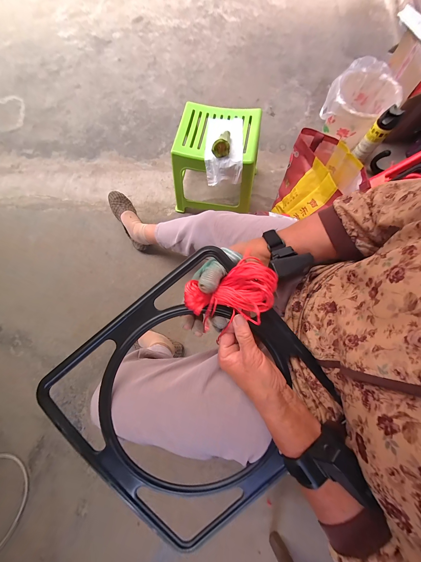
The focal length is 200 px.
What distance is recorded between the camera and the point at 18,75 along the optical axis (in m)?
1.130

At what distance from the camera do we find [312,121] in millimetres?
988

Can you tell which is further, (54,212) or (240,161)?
(54,212)

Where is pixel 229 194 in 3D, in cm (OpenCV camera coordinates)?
(8.7, -39.2, 91.8)

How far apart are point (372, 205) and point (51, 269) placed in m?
1.109

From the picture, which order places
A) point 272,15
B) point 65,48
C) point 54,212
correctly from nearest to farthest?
point 54,212, point 272,15, point 65,48

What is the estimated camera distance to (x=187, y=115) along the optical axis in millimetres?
720

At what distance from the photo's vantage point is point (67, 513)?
0.706 meters

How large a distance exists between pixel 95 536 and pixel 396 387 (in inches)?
44.86

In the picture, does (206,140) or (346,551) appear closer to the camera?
(346,551)

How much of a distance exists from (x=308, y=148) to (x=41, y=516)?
4.979ft

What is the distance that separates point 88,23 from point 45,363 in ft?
5.930

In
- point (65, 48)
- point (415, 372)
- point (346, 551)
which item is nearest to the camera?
point (415, 372)

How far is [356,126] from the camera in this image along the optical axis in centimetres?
77.1

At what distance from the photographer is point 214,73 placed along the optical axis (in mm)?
1057

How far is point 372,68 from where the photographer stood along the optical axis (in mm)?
722

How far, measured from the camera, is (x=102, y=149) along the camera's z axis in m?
1.027

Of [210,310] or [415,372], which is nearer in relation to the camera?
[415,372]

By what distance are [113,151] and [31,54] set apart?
0.873 meters

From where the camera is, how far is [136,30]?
1.142 metres

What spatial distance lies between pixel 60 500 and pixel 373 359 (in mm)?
1111

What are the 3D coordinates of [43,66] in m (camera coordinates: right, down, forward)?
(-0.926, -1.191, 1.118)

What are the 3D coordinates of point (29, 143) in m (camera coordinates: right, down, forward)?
(-0.943, -0.712, 1.046)
